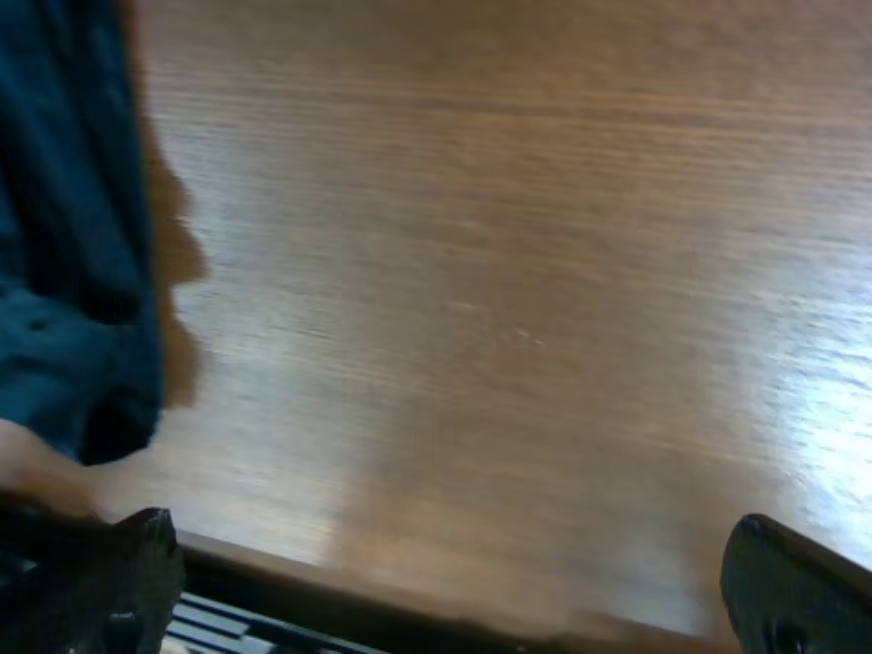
The distance from the fingertips to the navy cloth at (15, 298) is 242 mm.
